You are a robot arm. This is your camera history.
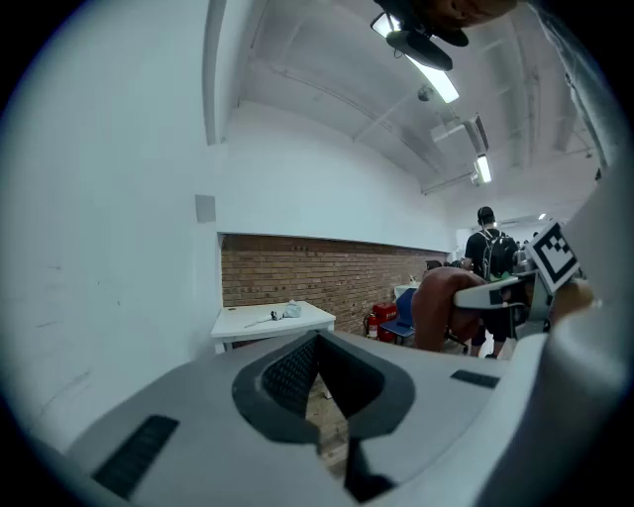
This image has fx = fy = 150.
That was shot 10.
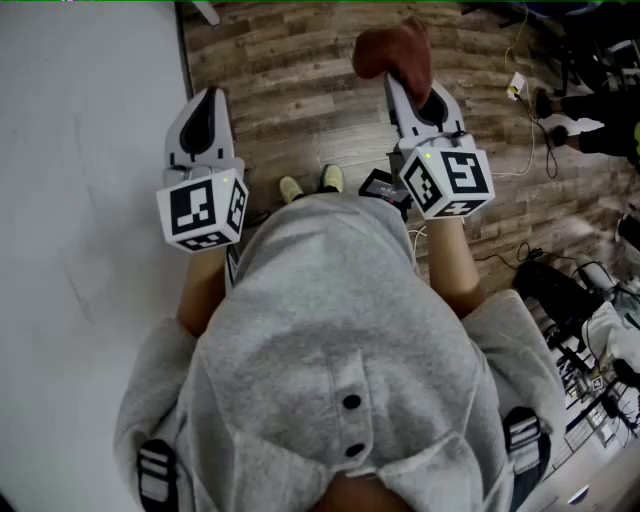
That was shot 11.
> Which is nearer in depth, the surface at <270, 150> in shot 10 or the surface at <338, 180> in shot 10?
The surface at <270, 150> in shot 10.
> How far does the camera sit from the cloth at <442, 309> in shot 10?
About 0.19 metres.
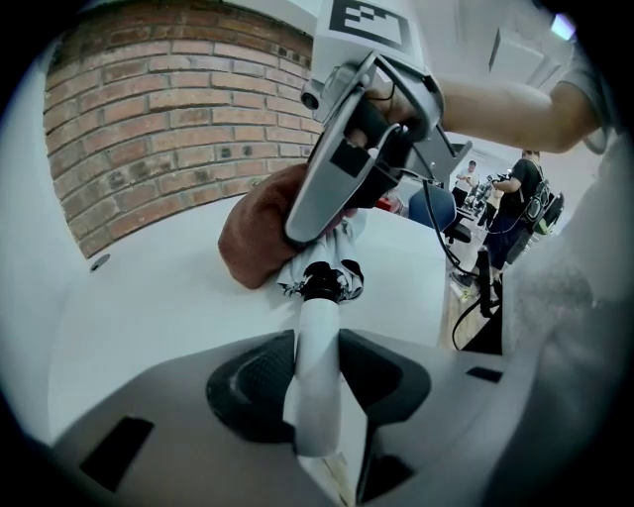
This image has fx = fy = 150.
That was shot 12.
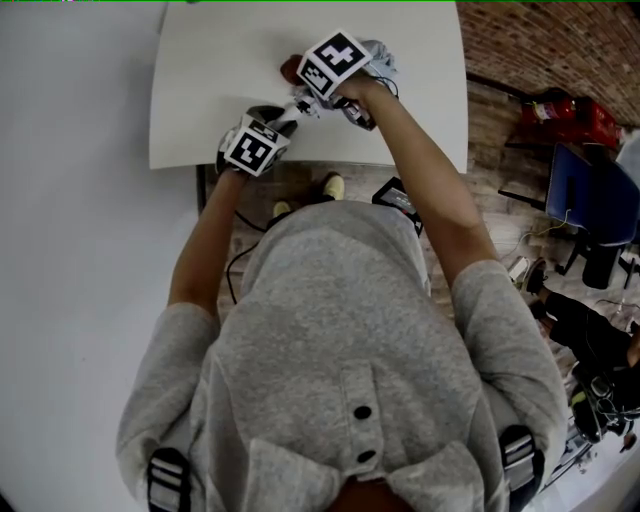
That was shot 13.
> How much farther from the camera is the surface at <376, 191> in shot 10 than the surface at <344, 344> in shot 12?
2.11 metres.
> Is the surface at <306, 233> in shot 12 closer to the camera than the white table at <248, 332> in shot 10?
Yes.
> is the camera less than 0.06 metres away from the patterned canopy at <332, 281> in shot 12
No.
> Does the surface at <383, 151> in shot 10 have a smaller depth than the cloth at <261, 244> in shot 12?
No.
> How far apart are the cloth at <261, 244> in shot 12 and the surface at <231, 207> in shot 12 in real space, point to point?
About 0.36 metres.
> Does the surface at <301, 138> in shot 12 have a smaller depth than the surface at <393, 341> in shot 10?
Yes.
